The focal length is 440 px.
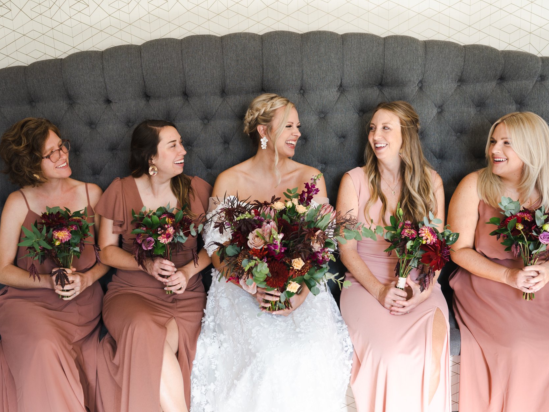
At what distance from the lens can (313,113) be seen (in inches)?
118

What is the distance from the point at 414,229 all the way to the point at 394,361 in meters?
0.66

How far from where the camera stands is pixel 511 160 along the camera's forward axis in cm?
253

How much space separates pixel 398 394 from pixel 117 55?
269 cm

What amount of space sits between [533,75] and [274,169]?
1863 millimetres

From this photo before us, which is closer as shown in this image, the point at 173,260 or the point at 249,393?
the point at 249,393

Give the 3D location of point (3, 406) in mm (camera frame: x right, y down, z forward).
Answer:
(-1413, 1048, 2382)

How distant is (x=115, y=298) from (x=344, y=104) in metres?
1.88

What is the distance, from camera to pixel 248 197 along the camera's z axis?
2.44 metres

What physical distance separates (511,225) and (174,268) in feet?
5.95

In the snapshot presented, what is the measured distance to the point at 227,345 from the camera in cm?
231

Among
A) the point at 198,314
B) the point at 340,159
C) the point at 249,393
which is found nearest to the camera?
the point at 249,393

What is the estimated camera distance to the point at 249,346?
85.3 inches

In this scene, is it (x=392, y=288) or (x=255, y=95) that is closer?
(x=392, y=288)

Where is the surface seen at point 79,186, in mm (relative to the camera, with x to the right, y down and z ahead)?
(-1223, -124, 2841)

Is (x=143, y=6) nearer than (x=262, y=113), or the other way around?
(x=262, y=113)

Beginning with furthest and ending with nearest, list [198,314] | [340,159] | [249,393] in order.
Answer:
[340,159] → [198,314] → [249,393]

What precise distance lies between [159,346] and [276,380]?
626 mm

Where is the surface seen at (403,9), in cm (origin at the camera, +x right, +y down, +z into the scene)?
(95, -144, 322)

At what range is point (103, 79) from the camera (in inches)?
119

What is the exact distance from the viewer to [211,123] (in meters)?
3.03

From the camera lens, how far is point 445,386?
220 centimetres

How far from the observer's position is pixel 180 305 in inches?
101
